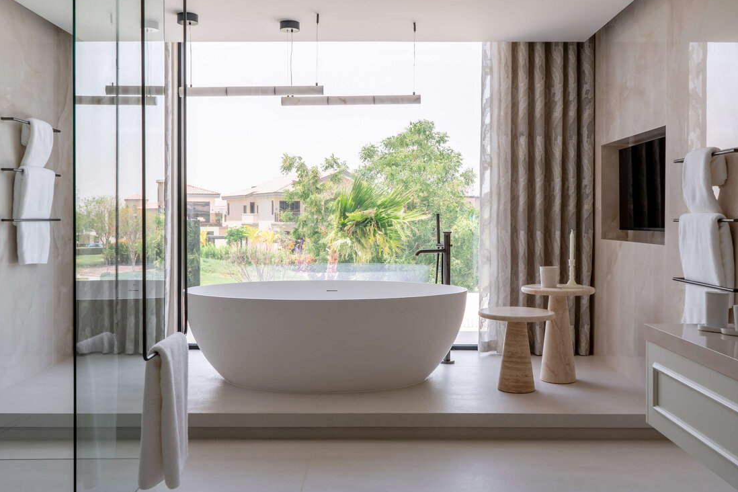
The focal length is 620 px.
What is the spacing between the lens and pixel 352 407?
3.34m

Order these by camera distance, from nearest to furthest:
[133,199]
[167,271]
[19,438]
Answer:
[133,199] < [19,438] < [167,271]

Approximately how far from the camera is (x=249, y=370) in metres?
3.62

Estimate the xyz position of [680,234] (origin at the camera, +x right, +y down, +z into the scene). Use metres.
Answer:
(1.54, -0.06, 3.08)

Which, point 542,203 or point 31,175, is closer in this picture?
point 31,175

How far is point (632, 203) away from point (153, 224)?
10.6 ft

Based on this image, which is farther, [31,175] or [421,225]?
[421,225]

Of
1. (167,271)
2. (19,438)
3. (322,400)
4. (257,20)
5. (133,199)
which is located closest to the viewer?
(133,199)

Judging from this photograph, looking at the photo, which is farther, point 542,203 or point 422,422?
point 542,203

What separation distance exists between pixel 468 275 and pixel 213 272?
6.83 feet

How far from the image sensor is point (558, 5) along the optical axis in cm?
385

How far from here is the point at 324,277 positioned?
5.10m

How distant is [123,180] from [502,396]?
2392mm

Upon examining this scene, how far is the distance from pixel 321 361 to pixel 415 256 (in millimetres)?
1785

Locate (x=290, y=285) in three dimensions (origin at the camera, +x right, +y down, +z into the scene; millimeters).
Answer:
(-615, 312, 4847)

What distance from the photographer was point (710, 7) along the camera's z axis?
3062 millimetres

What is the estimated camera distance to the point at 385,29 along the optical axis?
433 cm

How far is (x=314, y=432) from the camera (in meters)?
3.27

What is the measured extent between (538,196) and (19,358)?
11.7ft

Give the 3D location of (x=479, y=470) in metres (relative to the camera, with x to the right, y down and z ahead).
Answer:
(0.50, 1.02, 2.82)

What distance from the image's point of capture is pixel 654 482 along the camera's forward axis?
269cm

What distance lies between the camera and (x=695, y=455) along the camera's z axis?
1871mm

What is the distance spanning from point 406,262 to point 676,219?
7.42ft
